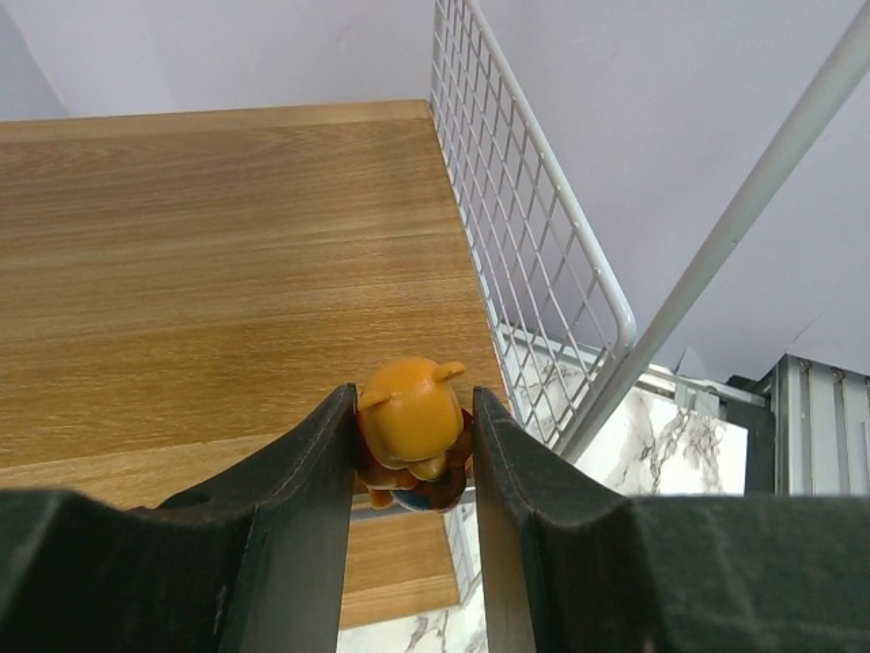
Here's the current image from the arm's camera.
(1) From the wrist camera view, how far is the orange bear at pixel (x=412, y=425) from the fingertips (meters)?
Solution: About 0.031 m.
